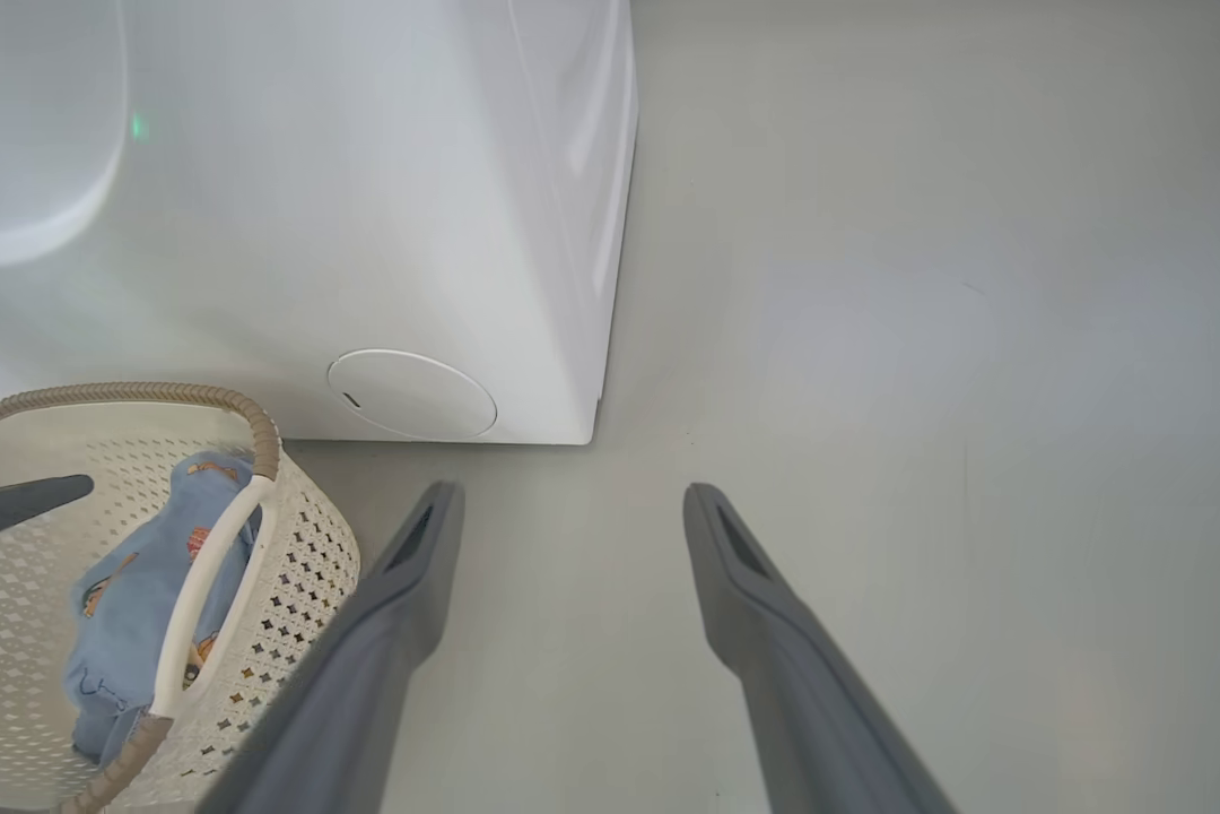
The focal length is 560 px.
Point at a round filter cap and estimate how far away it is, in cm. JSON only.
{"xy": [411, 393], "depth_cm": 34.0}
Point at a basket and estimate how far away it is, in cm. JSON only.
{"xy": [307, 531], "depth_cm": 31.6}
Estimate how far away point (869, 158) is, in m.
0.465
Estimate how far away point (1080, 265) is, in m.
0.365
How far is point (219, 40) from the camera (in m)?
0.166
